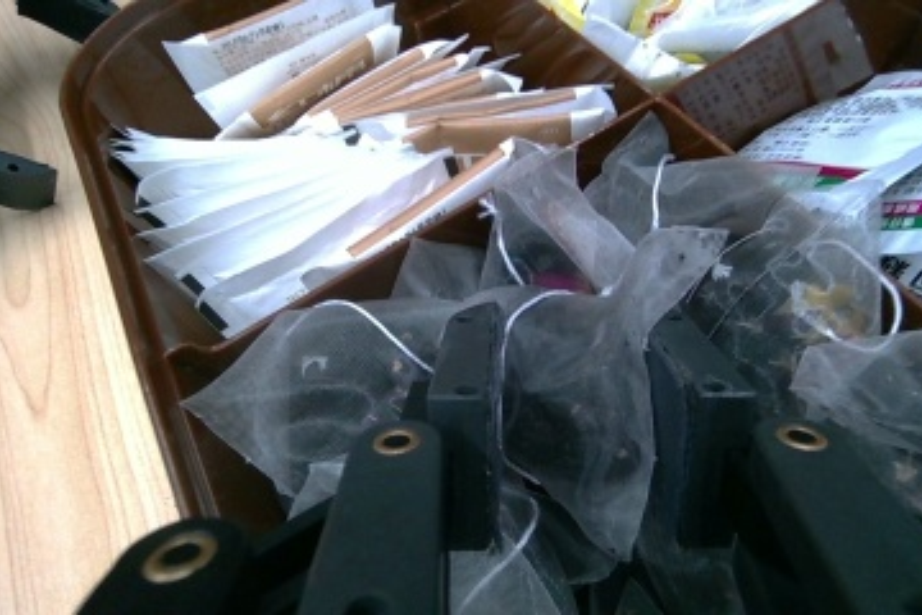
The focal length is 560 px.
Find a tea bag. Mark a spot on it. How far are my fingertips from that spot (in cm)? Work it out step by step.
Where the fingertips would meet: at (559, 350), depth ≈ 11.2 cm
Tea bag: at (316, 385), depth ≈ 10.6 cm
Ahead = object depth − fingertip depth = 10.6 − 11.2 = -0.6 cm
Right of the fingertips ≈ -4.7 cm
Down from the fingertips ≈ 0.6 cm
Straight-line distance = √(ahead² + right² + down²) = √((-0.6)² + (-4.7)² + 0.6²) = 4.8 cm
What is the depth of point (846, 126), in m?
0.147
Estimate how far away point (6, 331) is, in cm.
19.0
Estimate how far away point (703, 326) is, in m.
0.093
